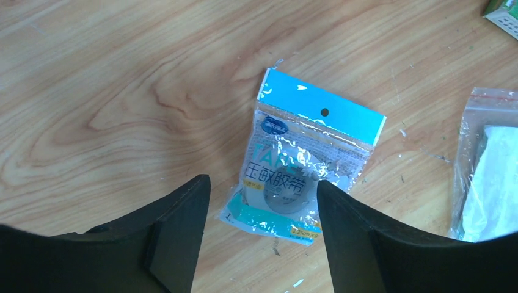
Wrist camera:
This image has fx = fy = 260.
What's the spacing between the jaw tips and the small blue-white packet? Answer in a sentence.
The small blue-white packet sits 3.8 cm from the gripper's fingertips.
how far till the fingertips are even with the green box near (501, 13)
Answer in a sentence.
The approach depth from the fingertips to the green box is about 8.5 cm.
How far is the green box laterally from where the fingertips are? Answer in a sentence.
The TCP must translate sideways to align with the green box, by 14.2 cm right.
